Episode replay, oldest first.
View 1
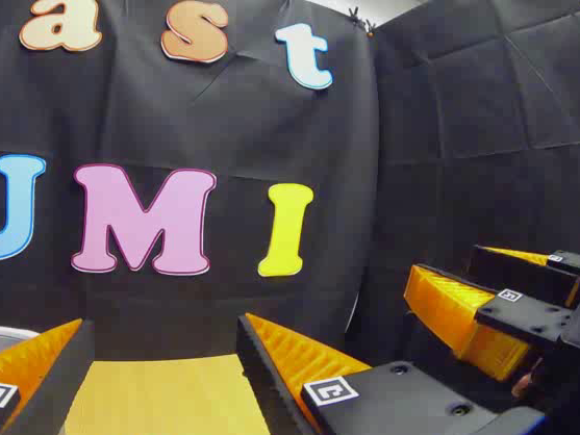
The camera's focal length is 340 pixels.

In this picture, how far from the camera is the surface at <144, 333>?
roughly 70.1 centimeters
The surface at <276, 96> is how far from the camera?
roughly 86.2 centimeters
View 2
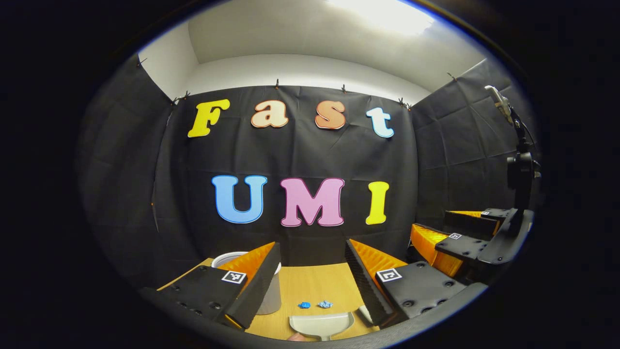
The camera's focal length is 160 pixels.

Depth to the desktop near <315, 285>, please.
roughly 53.4 centimeters
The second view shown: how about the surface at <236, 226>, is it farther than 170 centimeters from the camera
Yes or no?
no
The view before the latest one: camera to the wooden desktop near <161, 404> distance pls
roughly 56.6 centimeters
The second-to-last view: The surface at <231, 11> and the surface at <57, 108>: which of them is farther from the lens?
the surface at <231, 11>
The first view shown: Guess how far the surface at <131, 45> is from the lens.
roughly 62.1 centimeters
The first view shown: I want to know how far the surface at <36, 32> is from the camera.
roughly 48.8 centimeters
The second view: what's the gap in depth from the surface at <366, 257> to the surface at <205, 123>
roughly 66.4 centimeters
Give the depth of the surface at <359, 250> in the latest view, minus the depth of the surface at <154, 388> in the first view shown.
-50.2 centimeters
